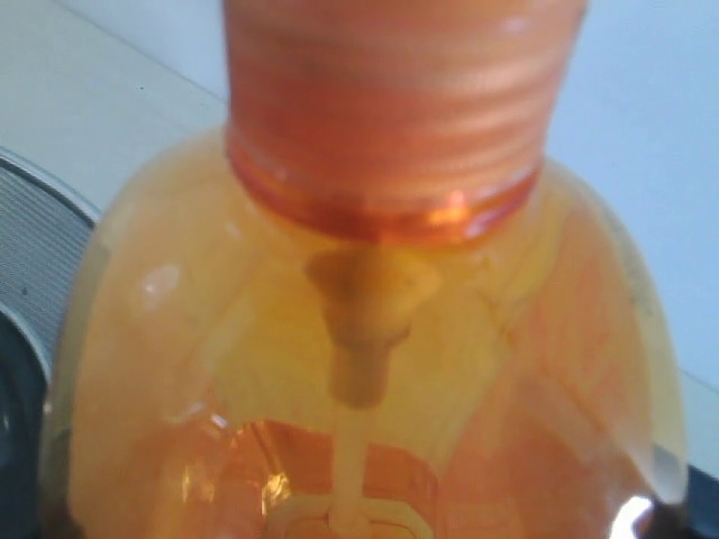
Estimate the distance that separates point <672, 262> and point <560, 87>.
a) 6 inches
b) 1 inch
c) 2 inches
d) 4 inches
a) 6 inches

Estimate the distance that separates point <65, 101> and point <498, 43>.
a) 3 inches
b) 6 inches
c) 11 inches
c) 11 inches

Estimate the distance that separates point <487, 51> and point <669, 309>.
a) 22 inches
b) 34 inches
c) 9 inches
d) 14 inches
c) 9 inches

